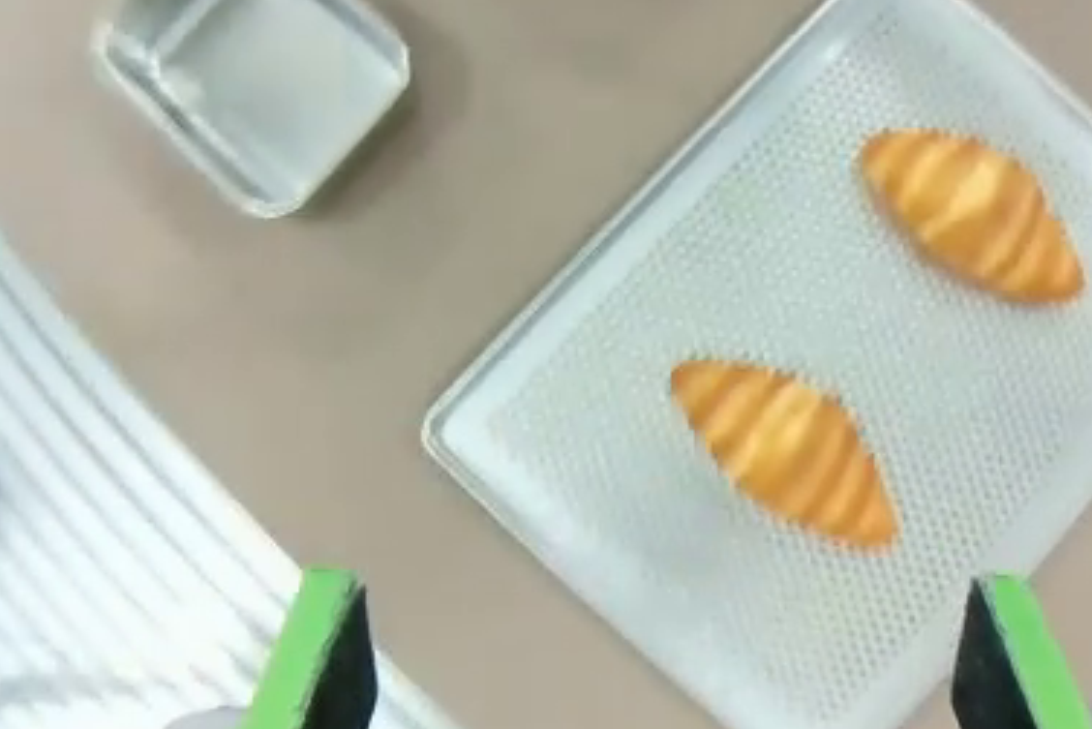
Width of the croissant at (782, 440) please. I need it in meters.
0.064
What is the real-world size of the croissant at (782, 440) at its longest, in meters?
0.143
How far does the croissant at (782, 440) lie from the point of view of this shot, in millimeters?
525
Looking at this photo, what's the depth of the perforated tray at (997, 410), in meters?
0.575
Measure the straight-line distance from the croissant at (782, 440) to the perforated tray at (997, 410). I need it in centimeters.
13.8
